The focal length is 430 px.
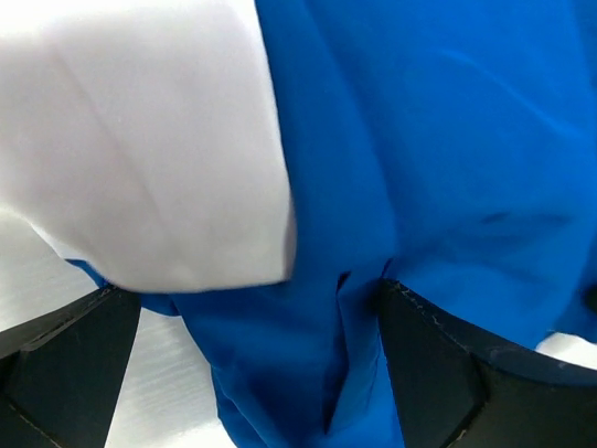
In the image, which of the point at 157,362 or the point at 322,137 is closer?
the point at 322,137

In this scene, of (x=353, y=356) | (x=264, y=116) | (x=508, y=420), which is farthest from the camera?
(x=353, y=356)

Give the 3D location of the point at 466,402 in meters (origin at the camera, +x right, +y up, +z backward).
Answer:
(0.031, -0.033, -0.081)

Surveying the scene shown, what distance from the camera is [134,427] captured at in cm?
16.6

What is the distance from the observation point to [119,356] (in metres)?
0.127

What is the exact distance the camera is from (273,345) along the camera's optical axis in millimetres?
148

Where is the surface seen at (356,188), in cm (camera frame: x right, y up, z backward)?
(1.7, 1.1, -13.2)

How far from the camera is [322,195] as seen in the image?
12.8 centimetres

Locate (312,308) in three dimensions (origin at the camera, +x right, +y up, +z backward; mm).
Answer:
(5, -28, -144)

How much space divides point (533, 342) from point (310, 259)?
0.139 metres

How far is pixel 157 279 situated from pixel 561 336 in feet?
0.824

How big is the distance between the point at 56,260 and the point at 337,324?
0.095 m

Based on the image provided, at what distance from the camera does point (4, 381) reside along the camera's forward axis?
7.3cm

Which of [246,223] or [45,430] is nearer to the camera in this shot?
[45,430]

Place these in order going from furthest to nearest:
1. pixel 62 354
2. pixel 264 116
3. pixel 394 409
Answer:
pixel 394 409
pixel 264 116
pixel 62 354

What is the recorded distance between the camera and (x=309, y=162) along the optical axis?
0.125 metres

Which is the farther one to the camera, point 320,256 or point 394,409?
point 394,409

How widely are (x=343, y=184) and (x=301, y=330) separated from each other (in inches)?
2.05

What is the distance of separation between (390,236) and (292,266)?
0.033 metres

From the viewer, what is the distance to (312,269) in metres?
0.136

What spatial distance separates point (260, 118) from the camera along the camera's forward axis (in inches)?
4.48

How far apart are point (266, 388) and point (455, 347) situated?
90 millimetres

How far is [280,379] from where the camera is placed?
15.6 centimetres
